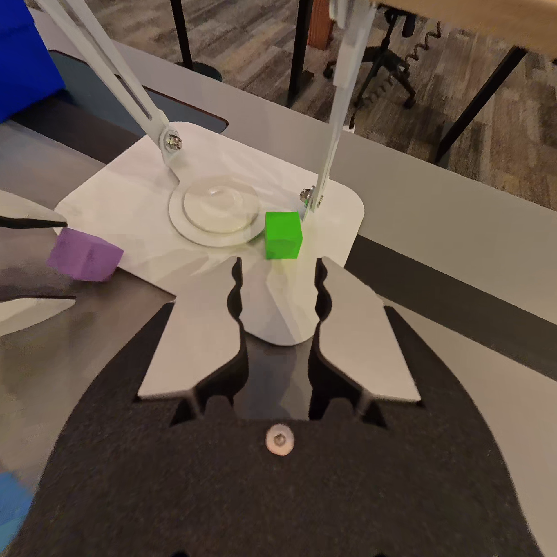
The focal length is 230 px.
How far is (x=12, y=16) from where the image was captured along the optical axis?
199 mm

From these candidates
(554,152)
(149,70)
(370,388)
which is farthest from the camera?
(554,152)

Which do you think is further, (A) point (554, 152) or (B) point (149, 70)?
(A) point (554, 152)

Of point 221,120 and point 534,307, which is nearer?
point 534,307

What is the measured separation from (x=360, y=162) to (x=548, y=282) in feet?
0.659

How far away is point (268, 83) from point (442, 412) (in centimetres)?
210.8

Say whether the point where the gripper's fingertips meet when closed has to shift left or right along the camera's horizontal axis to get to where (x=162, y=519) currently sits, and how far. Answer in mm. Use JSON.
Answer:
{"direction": "left", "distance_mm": 20}

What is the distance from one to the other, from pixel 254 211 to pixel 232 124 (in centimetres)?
13.8

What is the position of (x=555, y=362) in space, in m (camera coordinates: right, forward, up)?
(0.205, 0.173, -0.062)

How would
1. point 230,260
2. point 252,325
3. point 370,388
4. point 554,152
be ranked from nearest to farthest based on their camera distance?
point 370,388, point 230,260, point 252,325, point 554,152

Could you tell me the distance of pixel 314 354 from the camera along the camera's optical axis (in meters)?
0.073

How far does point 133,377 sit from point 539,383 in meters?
0.250

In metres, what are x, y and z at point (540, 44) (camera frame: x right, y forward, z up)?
(0.048, 0.043, 0.043)

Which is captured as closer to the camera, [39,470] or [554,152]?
[39,470]

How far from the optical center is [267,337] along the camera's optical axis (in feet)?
0.518

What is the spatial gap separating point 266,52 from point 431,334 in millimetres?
2452

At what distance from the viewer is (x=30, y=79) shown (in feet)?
0.745

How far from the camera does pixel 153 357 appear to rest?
2.76 inches

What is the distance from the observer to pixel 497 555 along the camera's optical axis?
3.6 cm

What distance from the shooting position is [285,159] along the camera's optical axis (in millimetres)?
243

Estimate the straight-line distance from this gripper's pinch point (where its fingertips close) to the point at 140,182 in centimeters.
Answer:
15.6

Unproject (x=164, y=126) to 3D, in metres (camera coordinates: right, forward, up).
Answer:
(-0.096, 0.196, 0.127)

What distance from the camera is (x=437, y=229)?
0.220m

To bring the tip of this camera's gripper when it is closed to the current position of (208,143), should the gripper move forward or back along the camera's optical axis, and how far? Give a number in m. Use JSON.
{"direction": "forward", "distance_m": 0.093}

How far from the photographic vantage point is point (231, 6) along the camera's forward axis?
2132 mm

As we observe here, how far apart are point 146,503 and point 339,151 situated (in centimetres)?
29.5

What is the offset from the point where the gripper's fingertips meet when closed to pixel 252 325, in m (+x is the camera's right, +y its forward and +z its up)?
(-0.018, 0.018, -0.043)
